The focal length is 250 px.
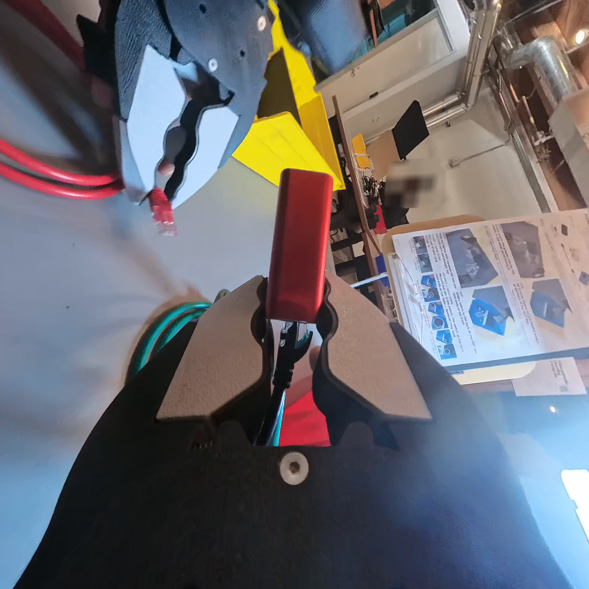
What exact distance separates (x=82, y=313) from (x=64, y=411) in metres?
0.053

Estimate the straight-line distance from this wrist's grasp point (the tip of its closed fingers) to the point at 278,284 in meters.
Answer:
0.048

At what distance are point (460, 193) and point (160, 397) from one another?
211.05 inches

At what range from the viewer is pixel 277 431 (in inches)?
4.85

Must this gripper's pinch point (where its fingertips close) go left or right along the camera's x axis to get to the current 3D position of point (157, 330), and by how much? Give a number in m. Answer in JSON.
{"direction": "left", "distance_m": 0.097}

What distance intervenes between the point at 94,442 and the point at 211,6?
20.8 cm

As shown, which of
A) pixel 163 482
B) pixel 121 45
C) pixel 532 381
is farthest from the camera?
pixel 532 381

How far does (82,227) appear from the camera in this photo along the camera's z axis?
156mm

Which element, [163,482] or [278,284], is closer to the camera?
[163,482]

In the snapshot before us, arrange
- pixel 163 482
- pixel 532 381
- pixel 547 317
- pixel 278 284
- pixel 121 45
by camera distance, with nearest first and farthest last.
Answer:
1. pixel 163 482
2. pixel 278 284
3. pixel 121 45
4. pixel 547 317
5. pixel 532 381

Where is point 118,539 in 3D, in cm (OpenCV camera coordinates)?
(-2.9, 4.0, 4.1)

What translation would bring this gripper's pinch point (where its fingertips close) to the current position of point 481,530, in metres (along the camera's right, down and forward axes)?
(0.032, 0.048, -0.102)

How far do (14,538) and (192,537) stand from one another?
0.136m

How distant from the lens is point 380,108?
15.000 feet

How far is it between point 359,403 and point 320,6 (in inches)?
5.68

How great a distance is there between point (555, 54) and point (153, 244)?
4.459 m

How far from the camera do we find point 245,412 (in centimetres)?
6.9

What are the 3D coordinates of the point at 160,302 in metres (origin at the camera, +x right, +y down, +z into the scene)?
(-0.105, 0.006, 0.192)

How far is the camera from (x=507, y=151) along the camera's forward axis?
402.8cm

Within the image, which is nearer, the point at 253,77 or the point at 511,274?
the point at 253,77

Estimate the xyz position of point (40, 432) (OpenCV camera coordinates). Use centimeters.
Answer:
(-12.3, 6.6, 11.9)

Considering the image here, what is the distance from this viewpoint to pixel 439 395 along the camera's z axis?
2.65 inches

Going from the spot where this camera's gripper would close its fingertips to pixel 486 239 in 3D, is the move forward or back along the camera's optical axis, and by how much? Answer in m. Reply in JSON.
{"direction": "forward", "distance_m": 0.378}

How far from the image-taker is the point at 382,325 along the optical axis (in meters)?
0.092

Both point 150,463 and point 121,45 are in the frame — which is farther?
point 121,45

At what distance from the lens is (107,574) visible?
0.038 meters

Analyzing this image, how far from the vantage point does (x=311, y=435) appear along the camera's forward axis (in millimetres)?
241
